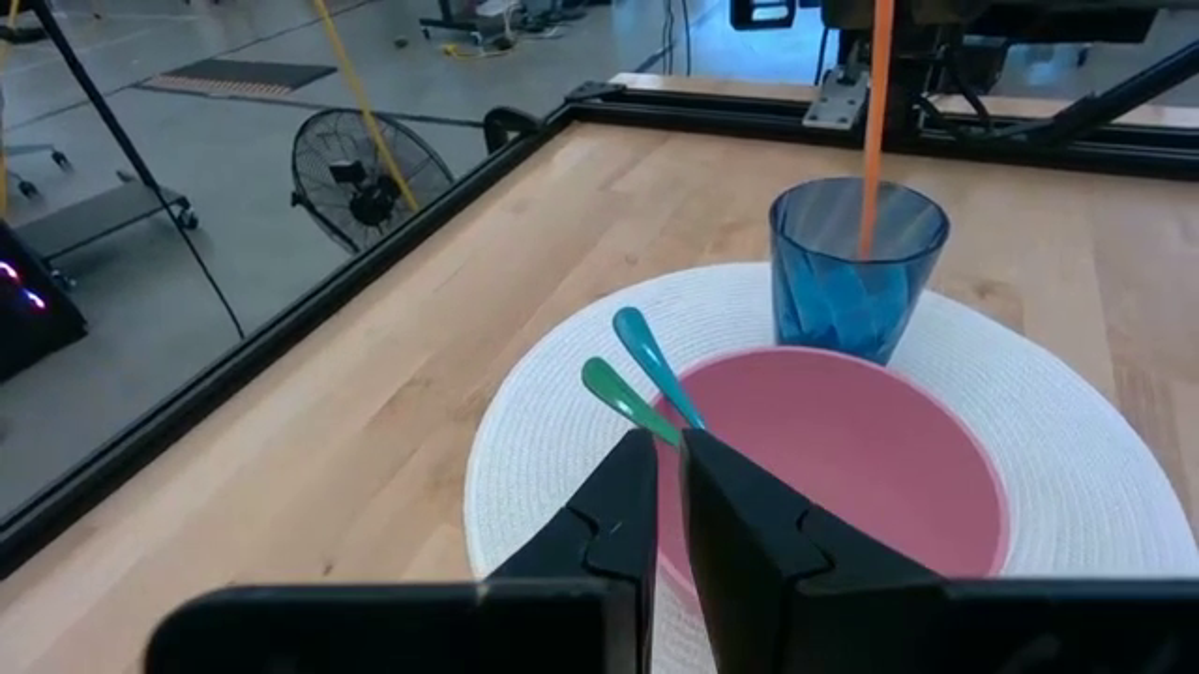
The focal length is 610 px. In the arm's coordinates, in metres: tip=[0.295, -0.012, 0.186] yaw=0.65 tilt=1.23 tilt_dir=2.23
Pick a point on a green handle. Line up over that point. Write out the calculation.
Green handle: at (613, 392)
Where the gripper would land: below the picture
Offset right in the picture ≈ -0.010 m
Offset up in the picture ≈ 0.123 m
Picture right, in the arm's axes = (cos(yaw), sin(yaw)) = (cos(0.65), sin(0.65)) = (0.796, 0.605)
Picture up, in the arm's axes = (-sin(yaw), cos(yaw)) = (-0.605, 0.796)
Move = offset right · picture right + offset up · picture up = -0.010 · (0.796, 0.605) + 0.123 · (-0.605, 0.796) = (-0.082, 0.092) m
New position = tip + move = (0.295, -0.012) + (-0.082, 0.092) = (0.213, 0.080) m
Length of the move = √((-0.082)² + 0.092²) = 0.123 m
Lined up to begin with (within 0.02 m)? 0.123 ≥ 0.02, so no
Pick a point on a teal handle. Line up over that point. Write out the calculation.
Teal handle: at (639, 351)
Where the gripper would land: below the picture
Offset right in the picture ≈ 0.003 m
Offset up in the picture ≈ 0.147 m
Picture right, in the arm's axes = (cos(yaw), sin(yaw)) = (cos(0.65), sin(0.65)) = (0.796, 0.605)
Picture up, in the arm's axes = (-sin(yaw), cos(yaw)) = (-0.605, 0.796)
Move = offset right · picture right + offset up · picture up = 0.003 · (0.796, 0.605) + 0.147 · (-0.605, 0.796) = (-0.087, 0.119) m
New position = tip + move = (0.295, -0.012) + (-0.087, 0.119) = (0.208, 0.107) m
Length of the move = √((-0.087)² + 0.119²) = 0.147 m
Lined up to begin with (within 0.02 m)? 0.147 ≥ 0.02, so no
